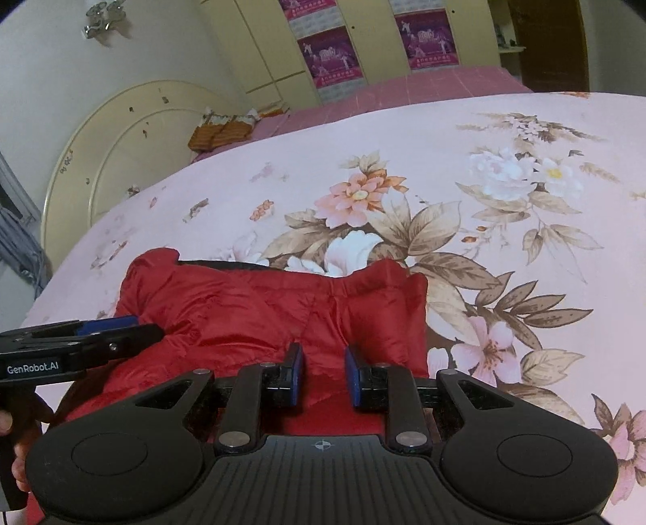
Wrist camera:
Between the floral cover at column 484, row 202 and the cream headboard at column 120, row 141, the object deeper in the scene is the cream headboard.
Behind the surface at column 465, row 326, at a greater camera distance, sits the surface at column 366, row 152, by 202 mm.
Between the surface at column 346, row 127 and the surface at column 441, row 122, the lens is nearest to the surface at column 441, row 122.
